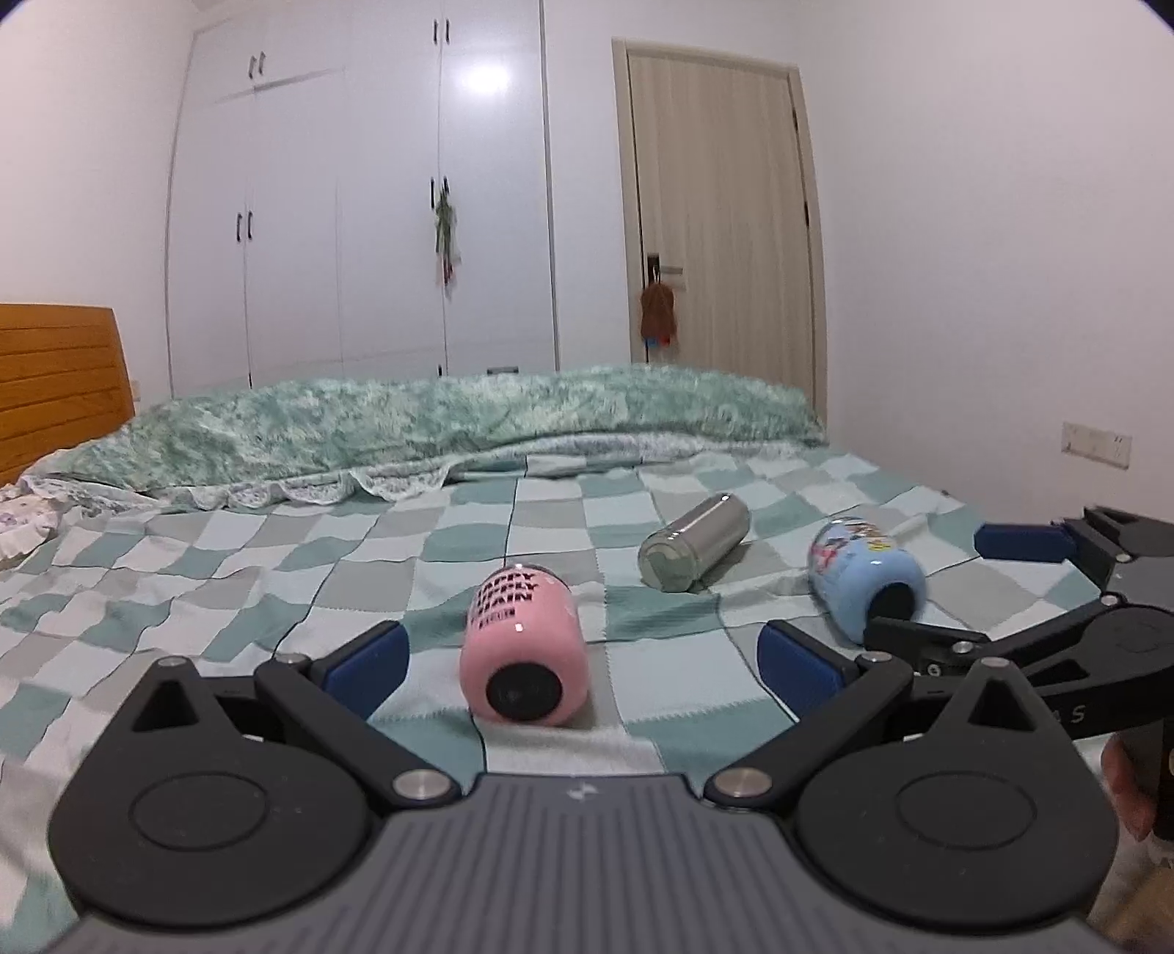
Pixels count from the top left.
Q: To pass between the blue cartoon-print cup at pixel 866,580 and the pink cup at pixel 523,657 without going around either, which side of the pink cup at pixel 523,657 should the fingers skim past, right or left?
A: right
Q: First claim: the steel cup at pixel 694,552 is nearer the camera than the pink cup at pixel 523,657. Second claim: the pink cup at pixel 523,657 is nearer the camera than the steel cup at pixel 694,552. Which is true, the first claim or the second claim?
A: the second claim
